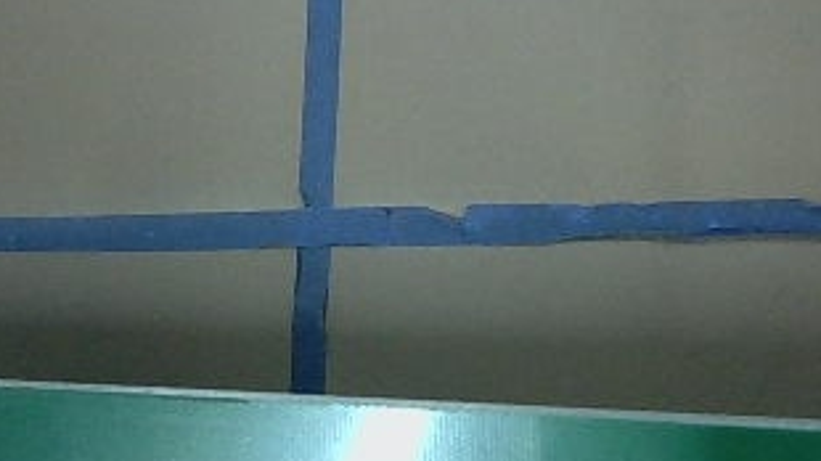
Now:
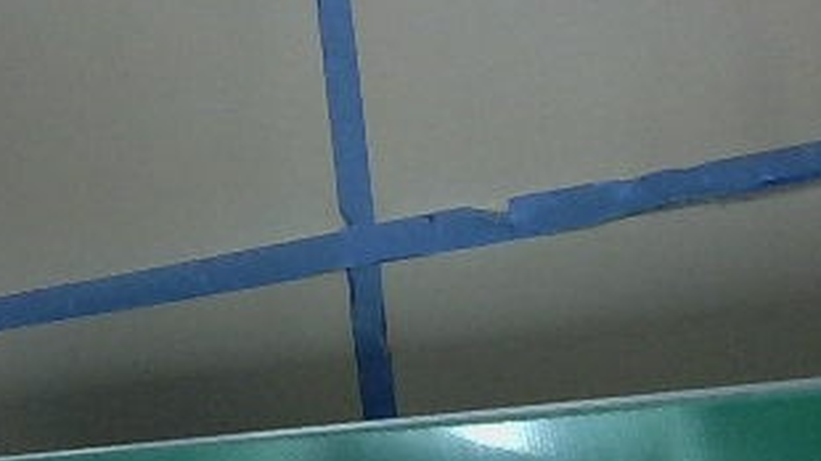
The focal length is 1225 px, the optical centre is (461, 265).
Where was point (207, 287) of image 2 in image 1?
[154, 243]
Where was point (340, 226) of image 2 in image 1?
[297, 204]
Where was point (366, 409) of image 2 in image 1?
[294, 385]
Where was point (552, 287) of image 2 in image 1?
[494, 295]
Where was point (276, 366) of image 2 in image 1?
[211, 330]
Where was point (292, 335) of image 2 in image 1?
[232, 302]
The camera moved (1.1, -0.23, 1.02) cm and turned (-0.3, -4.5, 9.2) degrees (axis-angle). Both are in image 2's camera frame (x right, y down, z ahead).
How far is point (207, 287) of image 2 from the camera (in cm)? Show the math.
In image 1: (154, 243)
Lens distortion: small
Without the rotation = (154, 243) rotated by (0.3, 4.5, -9.2) degrees = (254, 278)
Shift in x = 254 - 207 = 47 px
Pixels from centre = 254 - 461 = -207 px
Depth = (focal length * move right - pixels from centre * move ahead) / shift = (1225 * 1.1 - (-207) * 1.02) / 47 = (1347.5 - (-211.14)) / 47 = 1558.64 / 47 = 33.2 cm
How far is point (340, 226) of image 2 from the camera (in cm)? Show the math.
In image 1: (297, 204)
Lens distortion: small
Without the rotation = (297, 204) rotated by (0.3, 4.5, -9.2) degrees = (386, 217)
Shift in x = 386 - 340 = 46 px
Pixels from centre = 386 - 461 = -75 px
Depth = (focal length * move right - pixels from centre * move ahead) / shift = (1225 * 1.1 - (-75) * 1.02) / 46 = (1347.5 - (-76.5)) / 46 = 1424 / 46 = 31.0 cm
